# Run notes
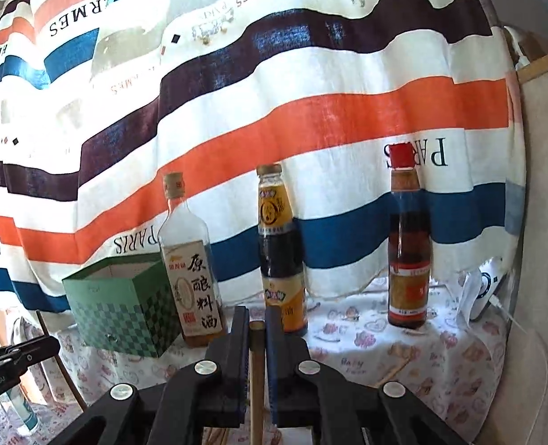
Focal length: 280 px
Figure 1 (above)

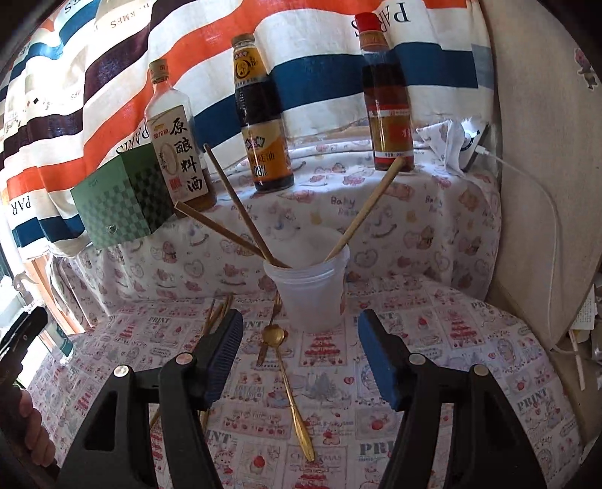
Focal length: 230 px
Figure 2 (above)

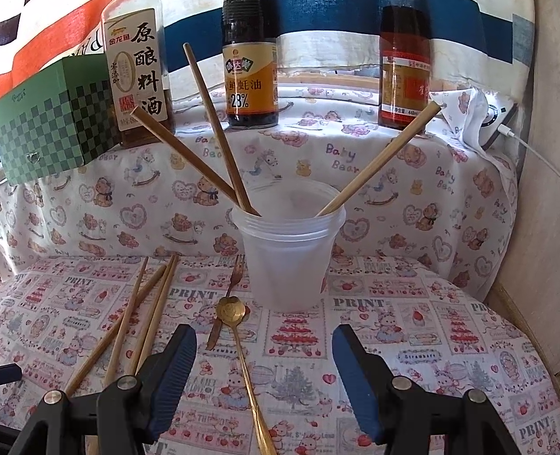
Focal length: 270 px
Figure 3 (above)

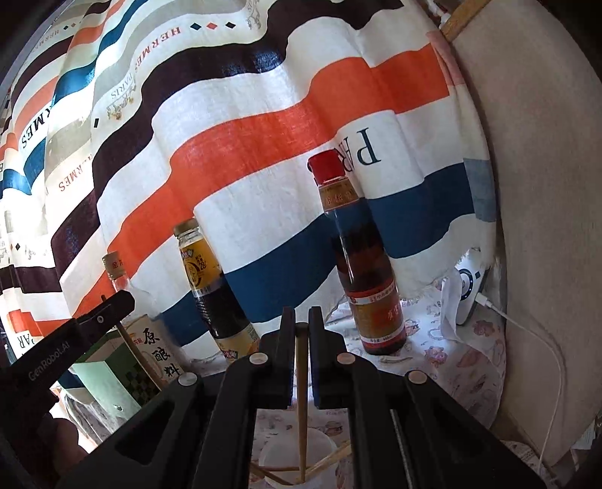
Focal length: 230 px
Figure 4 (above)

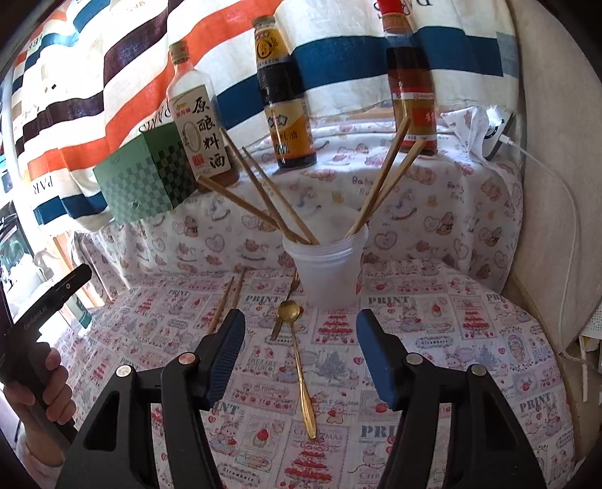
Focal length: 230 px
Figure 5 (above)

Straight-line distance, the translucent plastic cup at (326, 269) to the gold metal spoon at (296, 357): 10.2 centimeters.
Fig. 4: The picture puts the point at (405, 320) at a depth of 31.1 centimeters.
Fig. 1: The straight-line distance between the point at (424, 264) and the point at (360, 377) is 17.6 centimeters.
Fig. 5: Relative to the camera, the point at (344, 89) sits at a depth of 22.7 centimeters.
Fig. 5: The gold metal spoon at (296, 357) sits 23.6 centimeters from the camera.
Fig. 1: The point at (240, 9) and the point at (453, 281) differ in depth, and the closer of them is the point at (240, 9).
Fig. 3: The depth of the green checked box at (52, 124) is 21.0 centimeters.
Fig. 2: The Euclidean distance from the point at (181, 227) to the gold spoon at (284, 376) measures 24.8 centimeters.
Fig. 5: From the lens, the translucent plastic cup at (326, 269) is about 24.1 centimeters away.
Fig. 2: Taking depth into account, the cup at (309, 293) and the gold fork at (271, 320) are 9.5 centimeters apart.
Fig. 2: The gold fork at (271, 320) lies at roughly 30.4 centimeters from the camera.
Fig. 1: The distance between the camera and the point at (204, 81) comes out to 34.5 centimeters.
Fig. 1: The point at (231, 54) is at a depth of 33.7 centimeters.
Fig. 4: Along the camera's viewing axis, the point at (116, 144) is 22.4 centimeters out.
